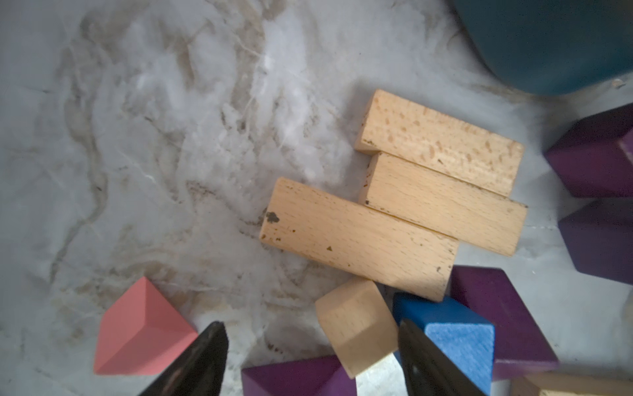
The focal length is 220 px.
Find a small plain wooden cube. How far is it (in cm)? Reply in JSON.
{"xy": [357, 325], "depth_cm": 9.1}
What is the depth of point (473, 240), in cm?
10.0
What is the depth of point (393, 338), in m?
0.09
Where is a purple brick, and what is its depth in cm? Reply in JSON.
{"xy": [298, 377], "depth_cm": 10.0}
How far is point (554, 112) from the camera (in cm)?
11.5
